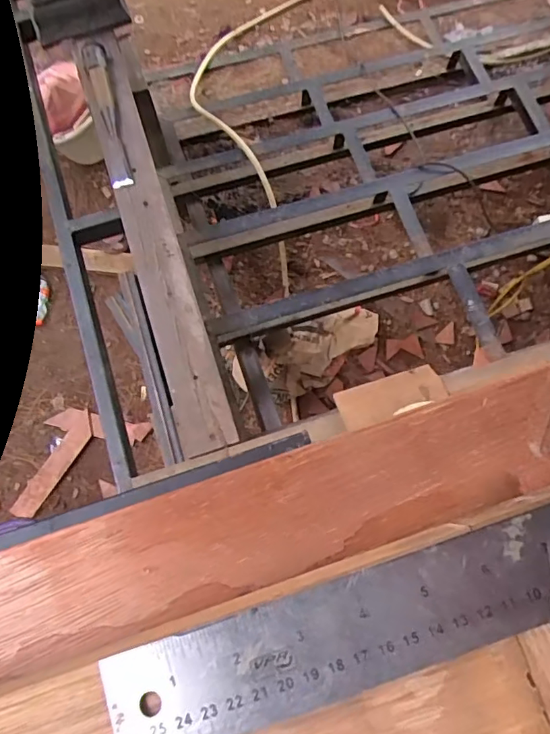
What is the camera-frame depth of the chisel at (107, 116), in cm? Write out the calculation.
Edge pixels: (89, 43), (122, 188)
Actual size parallel to the image plane ≈ 29.4 cm
Size in the image = √((122 - 89)² + (188 - 43)²) = 149 px
Focal length ≈ 520 px
Distance = focal length · actual size / size in the image = 520 · 29.4 / 149 = 102.6 cm
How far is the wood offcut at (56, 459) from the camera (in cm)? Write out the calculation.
Edge pixels: (85, 409), (10, 514)
Actual size parallel to the image plane ≈ 36.6 cm
Size in the image = √((85 - 10)² + (514 - 409)²) = 129 px
Distance = focal length · actual size / size in the image = 520 · 36.6 / 129 = 147.5 cm
